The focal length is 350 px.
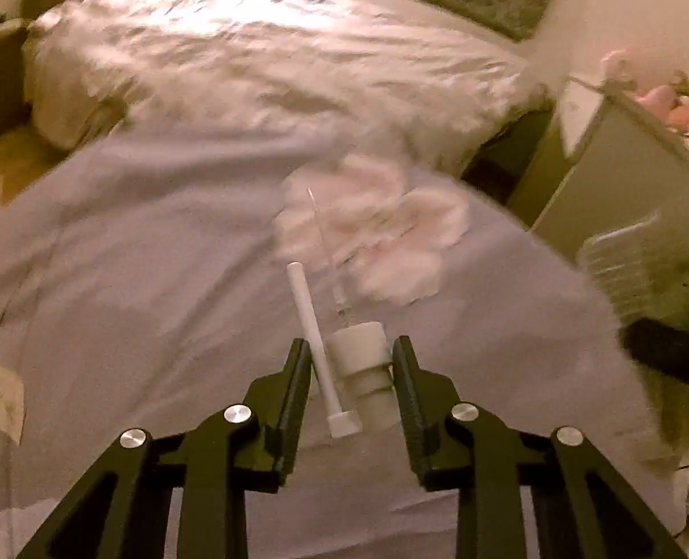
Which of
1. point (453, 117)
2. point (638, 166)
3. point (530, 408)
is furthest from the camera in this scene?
point (453, 117)

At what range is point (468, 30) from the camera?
4.474 ft

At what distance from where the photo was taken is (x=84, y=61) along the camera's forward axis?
64.6 centimetres

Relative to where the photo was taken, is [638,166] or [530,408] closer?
[530,408]

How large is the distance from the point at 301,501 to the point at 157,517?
0.090 m

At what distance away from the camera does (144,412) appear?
138 millimetres

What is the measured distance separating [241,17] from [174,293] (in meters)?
1.729

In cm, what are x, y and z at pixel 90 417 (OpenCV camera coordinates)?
(-12.1, 6.7, 12.5)

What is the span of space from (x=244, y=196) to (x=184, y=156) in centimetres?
6.8

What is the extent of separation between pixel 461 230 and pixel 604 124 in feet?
1.562

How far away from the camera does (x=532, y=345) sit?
0.222 meters

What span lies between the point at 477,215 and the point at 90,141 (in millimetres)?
881

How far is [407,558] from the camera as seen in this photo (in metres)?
0.121

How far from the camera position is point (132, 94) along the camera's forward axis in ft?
1.542

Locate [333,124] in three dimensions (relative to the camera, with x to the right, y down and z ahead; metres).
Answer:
(-0.019, -0.252, 0.530)

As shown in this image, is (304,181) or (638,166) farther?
(638,166)

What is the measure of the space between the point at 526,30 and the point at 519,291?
1.728m

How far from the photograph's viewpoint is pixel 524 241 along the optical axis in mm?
302

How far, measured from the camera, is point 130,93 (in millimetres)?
473

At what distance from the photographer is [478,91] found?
1035 mm

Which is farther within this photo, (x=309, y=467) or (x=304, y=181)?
(x=304, y=181)

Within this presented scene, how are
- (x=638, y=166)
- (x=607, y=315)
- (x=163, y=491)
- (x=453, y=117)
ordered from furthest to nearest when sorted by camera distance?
(x=453, y=117)
(x=638, y=166)
(x=607, y=315)
(x=163, y=491)

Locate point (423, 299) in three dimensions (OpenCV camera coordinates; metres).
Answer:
(0.052, 0.013, 0.226)
